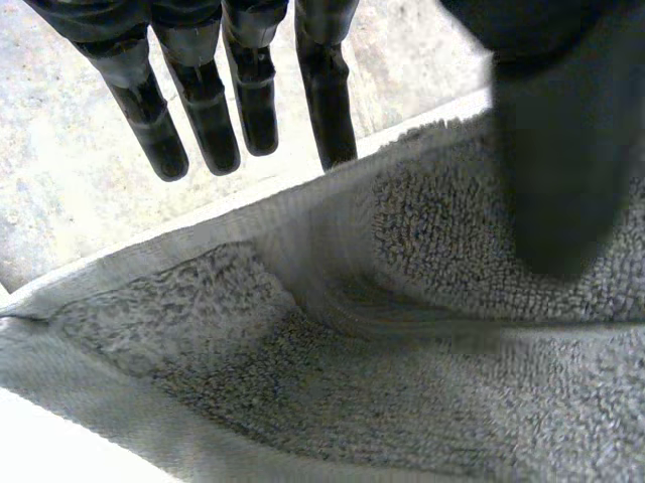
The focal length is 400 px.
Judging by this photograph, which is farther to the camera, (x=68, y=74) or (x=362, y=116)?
(x=362, y=116)

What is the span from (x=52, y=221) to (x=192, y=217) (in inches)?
7.22

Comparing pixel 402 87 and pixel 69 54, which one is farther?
pixel 402 87

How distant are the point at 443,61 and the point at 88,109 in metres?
0.508

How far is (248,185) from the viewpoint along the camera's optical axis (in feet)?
1.908

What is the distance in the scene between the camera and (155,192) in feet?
1.811

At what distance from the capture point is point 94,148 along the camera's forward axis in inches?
20.33

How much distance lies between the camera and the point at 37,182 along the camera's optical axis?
511 millimetres

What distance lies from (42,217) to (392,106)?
20.41 inches

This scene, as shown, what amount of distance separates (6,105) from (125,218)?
18.8 centimetres

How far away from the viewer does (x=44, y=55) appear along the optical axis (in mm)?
473

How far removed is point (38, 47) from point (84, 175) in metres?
0.155

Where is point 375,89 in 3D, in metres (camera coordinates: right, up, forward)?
(0.078, 0.233, 0.590)

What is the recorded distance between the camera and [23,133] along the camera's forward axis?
491 millimetres

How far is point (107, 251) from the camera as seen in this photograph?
553mm

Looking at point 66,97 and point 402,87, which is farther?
point 402,87

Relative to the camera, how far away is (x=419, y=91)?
60.9 cm

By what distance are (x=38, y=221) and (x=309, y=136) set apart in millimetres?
389

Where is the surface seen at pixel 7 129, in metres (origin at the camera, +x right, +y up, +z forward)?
(-0.391, 0.144, 0.486)

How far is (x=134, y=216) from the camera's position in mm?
554

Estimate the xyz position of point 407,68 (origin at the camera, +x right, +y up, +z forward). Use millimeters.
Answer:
(127, 266, 593)
